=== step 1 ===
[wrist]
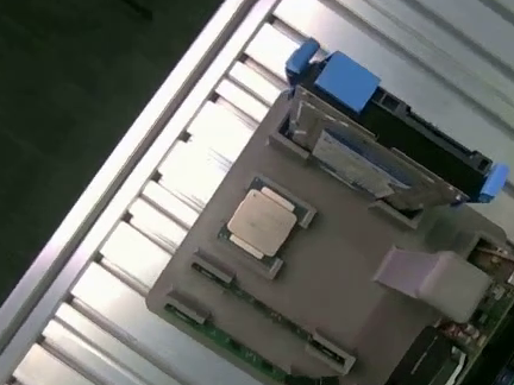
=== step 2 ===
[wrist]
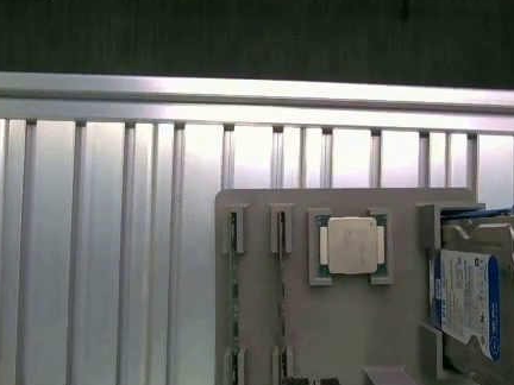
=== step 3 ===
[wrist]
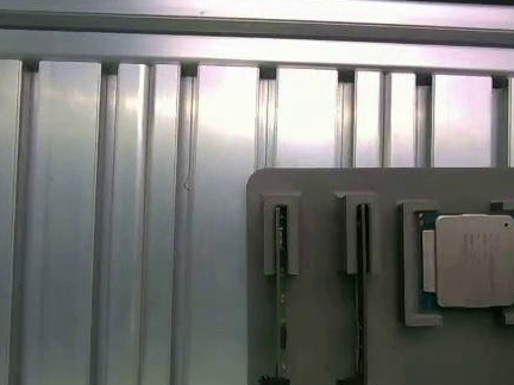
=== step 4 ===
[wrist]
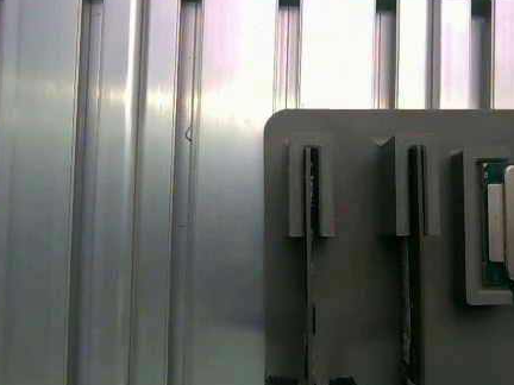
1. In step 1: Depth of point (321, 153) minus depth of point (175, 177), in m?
-0.060
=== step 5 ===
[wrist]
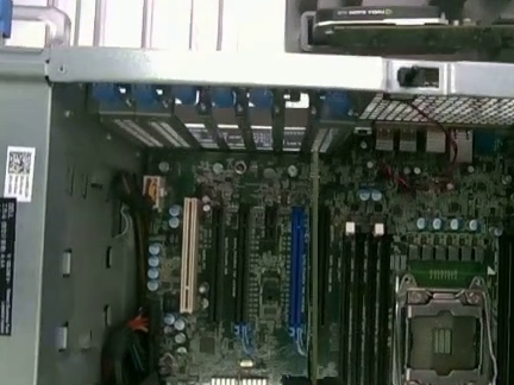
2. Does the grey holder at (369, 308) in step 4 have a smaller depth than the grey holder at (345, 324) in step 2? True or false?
True.
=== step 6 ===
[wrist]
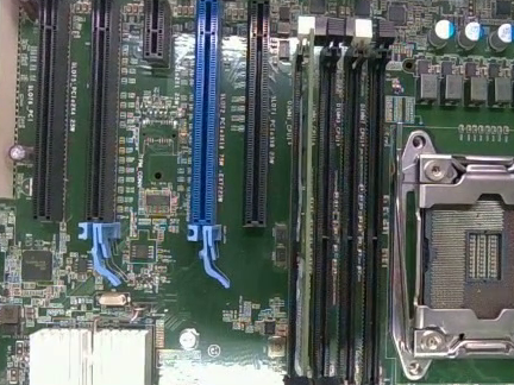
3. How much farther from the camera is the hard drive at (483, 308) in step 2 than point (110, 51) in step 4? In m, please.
0.064
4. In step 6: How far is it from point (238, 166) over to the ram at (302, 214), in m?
0.033
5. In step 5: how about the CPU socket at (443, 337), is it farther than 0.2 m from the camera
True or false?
True.
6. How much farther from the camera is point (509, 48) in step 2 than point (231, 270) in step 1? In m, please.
0.878
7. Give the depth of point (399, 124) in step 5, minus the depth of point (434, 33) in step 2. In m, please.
-0.918
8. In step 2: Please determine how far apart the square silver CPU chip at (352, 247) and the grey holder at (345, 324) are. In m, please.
0.063
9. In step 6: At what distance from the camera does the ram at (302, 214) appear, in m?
0.190
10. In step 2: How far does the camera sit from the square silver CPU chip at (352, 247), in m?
0.351
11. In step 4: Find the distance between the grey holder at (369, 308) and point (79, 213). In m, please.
0.120
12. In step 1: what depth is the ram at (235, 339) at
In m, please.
0.363
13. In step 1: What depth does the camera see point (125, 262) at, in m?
0.381
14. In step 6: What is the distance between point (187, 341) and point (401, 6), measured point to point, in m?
0.165
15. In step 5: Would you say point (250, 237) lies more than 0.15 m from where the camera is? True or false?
True.
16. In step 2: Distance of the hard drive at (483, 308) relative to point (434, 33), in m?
1.160
